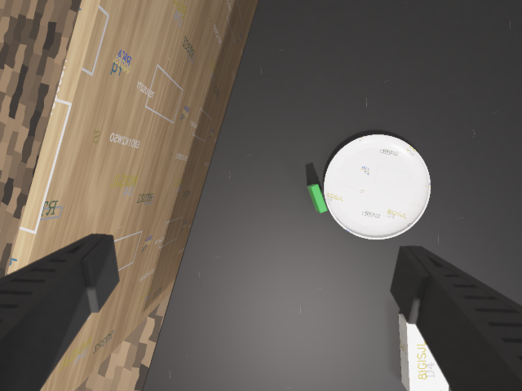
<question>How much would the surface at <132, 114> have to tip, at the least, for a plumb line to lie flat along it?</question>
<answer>0 deg</answer>
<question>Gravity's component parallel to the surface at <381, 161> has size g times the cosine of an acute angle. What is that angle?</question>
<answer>90 deg</answer>
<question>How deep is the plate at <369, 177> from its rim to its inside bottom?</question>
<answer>1.0 centimeters</answer>
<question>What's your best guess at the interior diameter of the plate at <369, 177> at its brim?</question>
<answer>14.3 centimeters</answer>
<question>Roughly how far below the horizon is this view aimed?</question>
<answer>87 deg</answer>
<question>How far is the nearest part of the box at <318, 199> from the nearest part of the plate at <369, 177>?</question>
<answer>0.6 centimeters</answer>
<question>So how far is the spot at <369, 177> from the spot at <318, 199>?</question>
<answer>9.7 centimeters</answer>
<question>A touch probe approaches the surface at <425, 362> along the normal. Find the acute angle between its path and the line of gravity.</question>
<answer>0 deg</answer>
